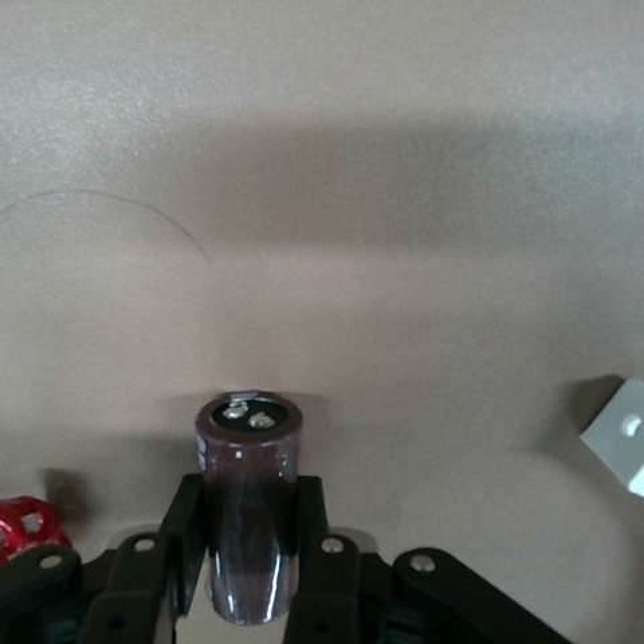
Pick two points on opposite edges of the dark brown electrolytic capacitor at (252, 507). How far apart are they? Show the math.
Actual span ~ 2.3 cm
Edge pixels: (209, 507), (294, 507)
Span in the image = 294 - 209 = 85 px
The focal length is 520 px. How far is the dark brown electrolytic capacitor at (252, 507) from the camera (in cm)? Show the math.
Distance from the camera = focal length * actual span / span in the image = 520 * 2.3 / 85 = 14.1 cm
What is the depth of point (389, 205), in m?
0.14
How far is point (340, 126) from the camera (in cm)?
13.5
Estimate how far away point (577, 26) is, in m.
0.13
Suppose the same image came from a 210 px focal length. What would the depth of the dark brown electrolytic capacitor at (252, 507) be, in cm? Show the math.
Distance from the camera = focal length * actual span / span in the image = 210 * 2.3 / 85 = 5.7 cm
